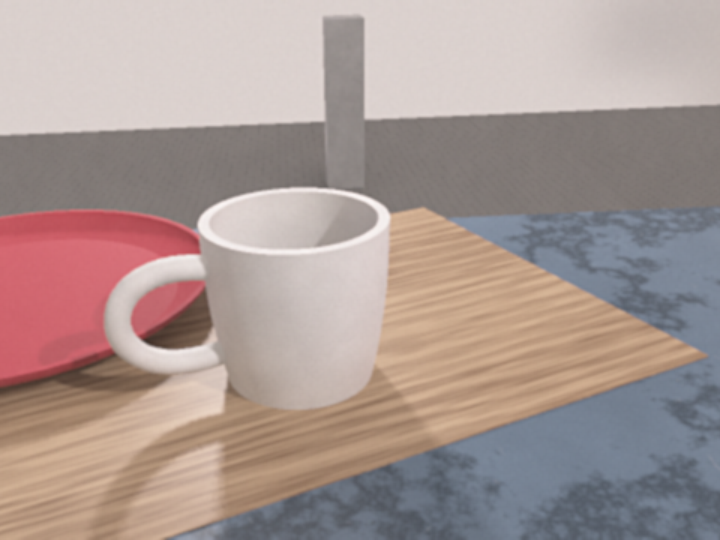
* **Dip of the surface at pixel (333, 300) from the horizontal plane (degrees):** 88
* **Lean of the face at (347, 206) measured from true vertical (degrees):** 1
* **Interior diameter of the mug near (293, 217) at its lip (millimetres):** 69
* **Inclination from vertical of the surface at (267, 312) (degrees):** 3
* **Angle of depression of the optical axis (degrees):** 24
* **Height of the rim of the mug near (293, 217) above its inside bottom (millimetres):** 67
